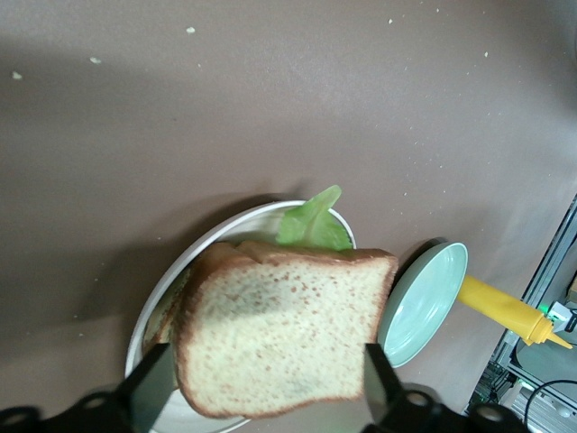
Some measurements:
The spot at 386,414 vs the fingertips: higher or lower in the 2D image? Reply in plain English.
In the 2D image, the spot at 386,414 appears lower than the fingertips.
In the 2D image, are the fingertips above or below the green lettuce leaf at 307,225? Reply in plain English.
The fingertips appear below the green lettuce leaf at 307,225 in the 2D image.
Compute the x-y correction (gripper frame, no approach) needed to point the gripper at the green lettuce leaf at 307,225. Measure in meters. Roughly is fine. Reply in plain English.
Aligning the claw with the green lettuce leaf at 307,225 in the end effector's frame takes 0.02 m to the right and 0.05 m up.
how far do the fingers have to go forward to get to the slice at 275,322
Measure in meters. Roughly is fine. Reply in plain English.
Close to 0.06 m.
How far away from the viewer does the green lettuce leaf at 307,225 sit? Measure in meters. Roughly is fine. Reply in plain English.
The green lettuce leaf at 307,225 sits about 0.25 m away.
